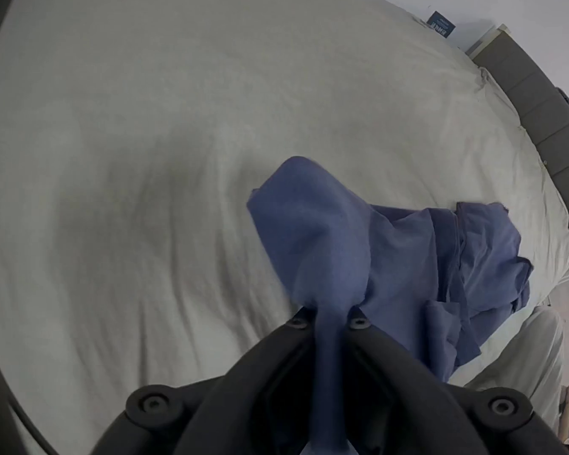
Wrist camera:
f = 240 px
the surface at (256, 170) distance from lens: 7.5 in.
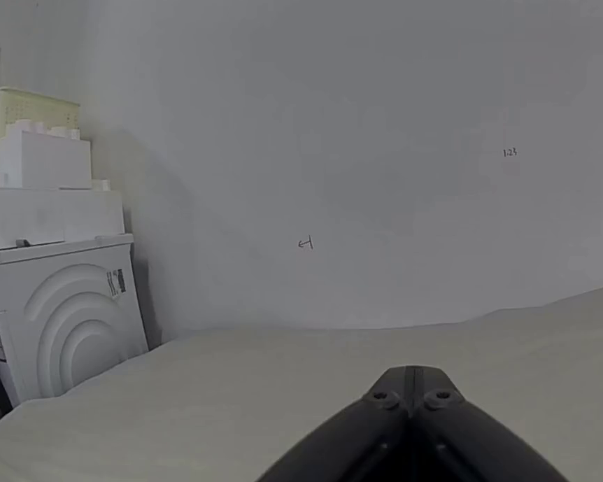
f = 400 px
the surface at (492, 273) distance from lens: 41.5 in.
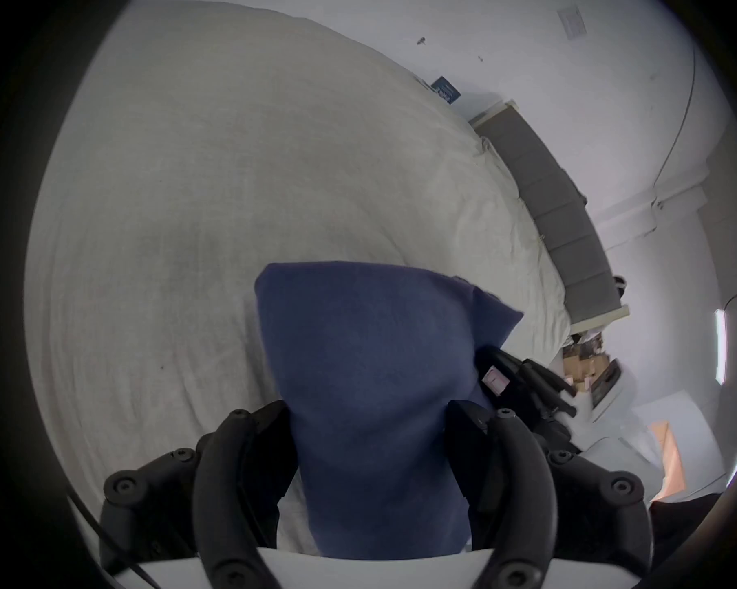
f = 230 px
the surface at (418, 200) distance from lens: 9.6 in.
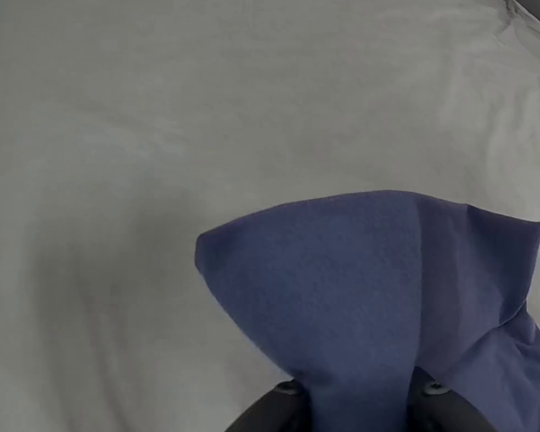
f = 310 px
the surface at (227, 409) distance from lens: 5.9 in.
